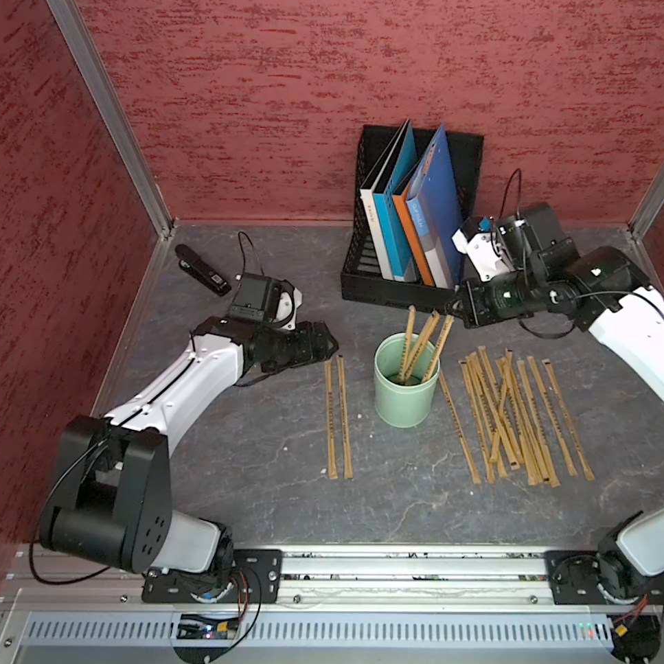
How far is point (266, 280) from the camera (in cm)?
71.7
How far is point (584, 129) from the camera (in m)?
1.051
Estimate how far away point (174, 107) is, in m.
1.019
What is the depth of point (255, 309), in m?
0.700
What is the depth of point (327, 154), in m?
1.105
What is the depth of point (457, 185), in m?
1.109
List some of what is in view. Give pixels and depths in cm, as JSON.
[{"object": "paper wrapped straw eleventh", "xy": [513, 462], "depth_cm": 85.0}, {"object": "paper wrapped straw left side", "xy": [348, 474], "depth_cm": 85.5}, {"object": "orange book", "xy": [400, 200], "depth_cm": 86.7}, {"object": "teal book", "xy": [393, 218], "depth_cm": 89.6}, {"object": "black stapler", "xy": [189, 259], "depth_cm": 111.0}]
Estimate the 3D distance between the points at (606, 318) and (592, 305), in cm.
1.8
